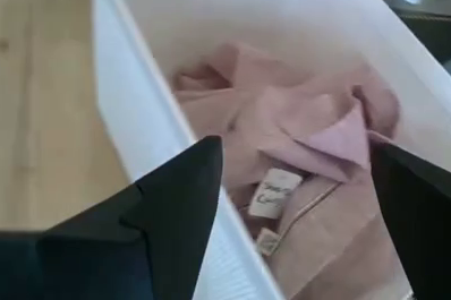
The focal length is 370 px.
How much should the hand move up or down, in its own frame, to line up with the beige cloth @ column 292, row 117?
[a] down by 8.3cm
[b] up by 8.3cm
a
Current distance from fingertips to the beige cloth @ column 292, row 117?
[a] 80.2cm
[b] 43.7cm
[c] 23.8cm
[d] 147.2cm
c
